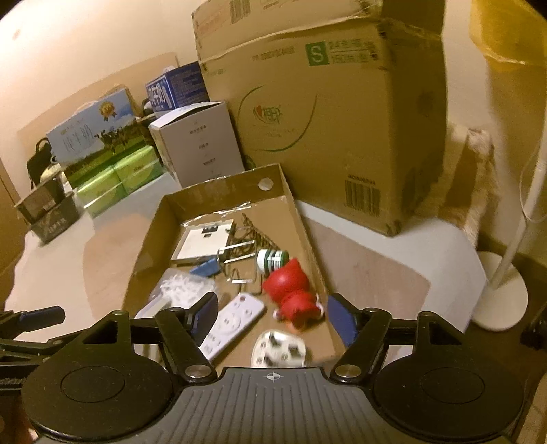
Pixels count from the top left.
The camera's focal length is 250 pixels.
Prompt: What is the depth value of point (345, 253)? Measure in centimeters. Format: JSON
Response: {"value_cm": 31.8}

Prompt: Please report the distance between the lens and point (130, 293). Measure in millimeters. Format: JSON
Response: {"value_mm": 259}

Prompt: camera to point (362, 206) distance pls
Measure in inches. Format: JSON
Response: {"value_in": 12.9}

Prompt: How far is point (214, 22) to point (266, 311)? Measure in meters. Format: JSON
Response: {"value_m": 0.463}

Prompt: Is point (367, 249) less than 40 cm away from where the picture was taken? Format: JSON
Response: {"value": true}

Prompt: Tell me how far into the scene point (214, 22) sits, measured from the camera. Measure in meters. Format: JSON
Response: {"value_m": 0.317}

